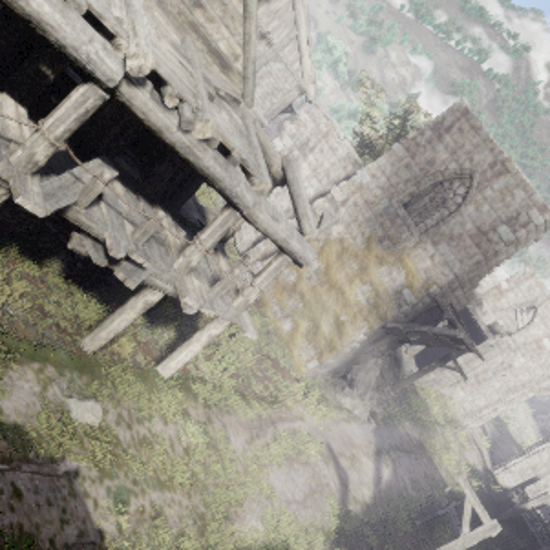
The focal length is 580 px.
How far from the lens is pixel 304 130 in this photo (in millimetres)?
27611

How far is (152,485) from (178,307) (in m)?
7.84

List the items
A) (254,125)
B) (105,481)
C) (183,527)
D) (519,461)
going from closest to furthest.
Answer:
1. (105,481)
2. (183,527)
3. (254,125)
4. (519,461)

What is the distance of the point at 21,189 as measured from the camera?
871cm

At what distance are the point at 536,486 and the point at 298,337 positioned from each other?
26646mm

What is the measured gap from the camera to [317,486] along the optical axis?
1833 cm

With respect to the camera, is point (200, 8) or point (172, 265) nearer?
point (200, 8)

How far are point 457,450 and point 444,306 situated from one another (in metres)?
18.5

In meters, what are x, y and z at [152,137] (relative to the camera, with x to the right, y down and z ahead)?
(-3.14, -3.49, 15.22)

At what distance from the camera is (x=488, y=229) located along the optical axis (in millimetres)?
21971

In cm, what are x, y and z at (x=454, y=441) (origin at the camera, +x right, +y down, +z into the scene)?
(1146, 1068, 3687)

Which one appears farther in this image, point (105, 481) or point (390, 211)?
point (390, 211)

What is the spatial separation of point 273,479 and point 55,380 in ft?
25.0

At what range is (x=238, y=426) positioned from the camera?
53.9ft

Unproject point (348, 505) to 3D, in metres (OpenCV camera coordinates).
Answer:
(2.49, 7.82, 19.47)

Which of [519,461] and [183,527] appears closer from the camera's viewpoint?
[183,527]

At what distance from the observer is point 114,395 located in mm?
12476

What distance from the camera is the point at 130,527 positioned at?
10411 millimetres

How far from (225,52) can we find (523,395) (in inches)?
1494

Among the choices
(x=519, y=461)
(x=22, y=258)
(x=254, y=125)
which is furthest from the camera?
(x=519, y=461)

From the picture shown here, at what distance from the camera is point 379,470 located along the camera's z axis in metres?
23.9

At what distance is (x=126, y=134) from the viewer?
12246 mm

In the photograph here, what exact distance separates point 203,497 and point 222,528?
2.58 feet
